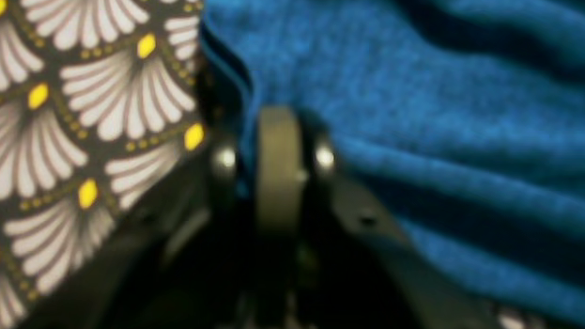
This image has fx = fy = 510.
Tell me the distance from the viewpoint to the shirt at (540, 66).
[A] 7.1cm
[B] 12.7cm
[B] 12.7cm
Range to the spot at (481, 139)?
[A] 11.9cm
[B] 6.3cm
[A] 11.9cm
Okay, the spot at (533, 176) versus the spot at (388, 240): which one's closer to the camera?
[A] the spot at (533, 176)
[B] the spot at (388, 240)
[B] the spot at (388, 240)
In this picture, how far from the camera is the spot at (100, 211)?
[A] 20.1cm
[B] 35.6cm
[C] 11.3cm
[C] 11.3cm
Along the viewing direction, how far away is the spot at (507, 233)?
[A] 11.4cm
[B] 4.0cm
[C] 5.7cm
[D] 8.0cm
[A] 11.4cm
Depth of the spot at (437, 88) from the viewer?
[A] 8.4cm
[B] 12.4cm
[B] 12.4cm
